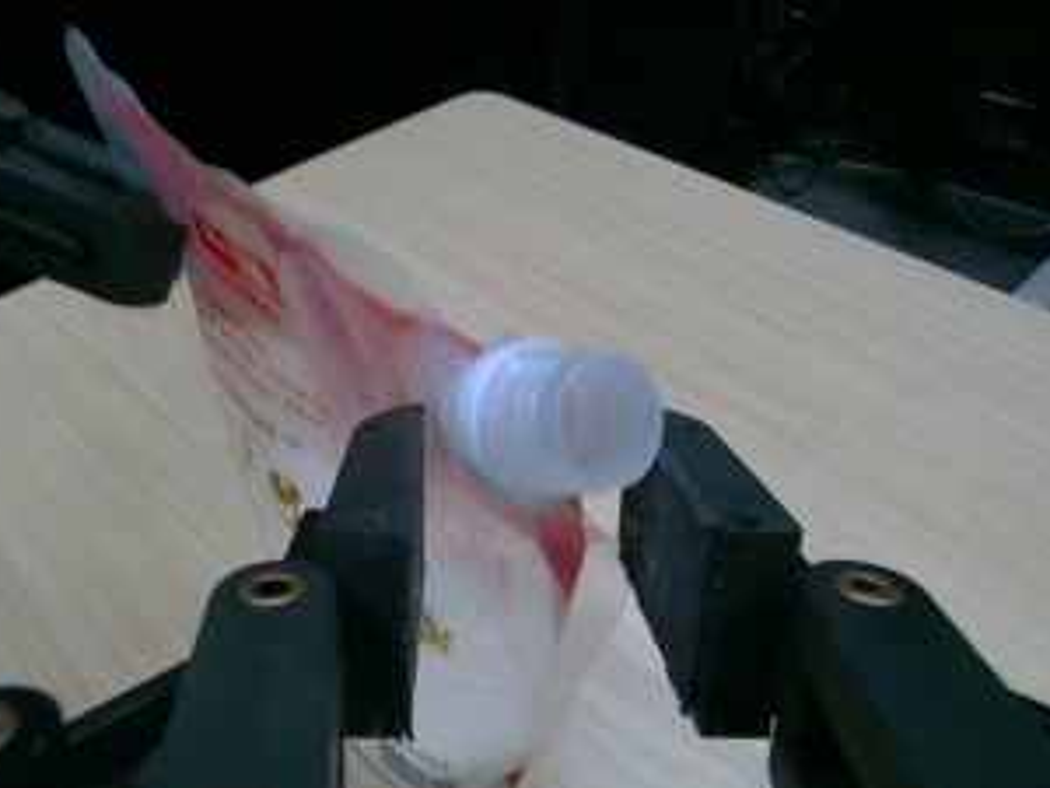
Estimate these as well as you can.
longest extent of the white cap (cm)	2
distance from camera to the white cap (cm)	7
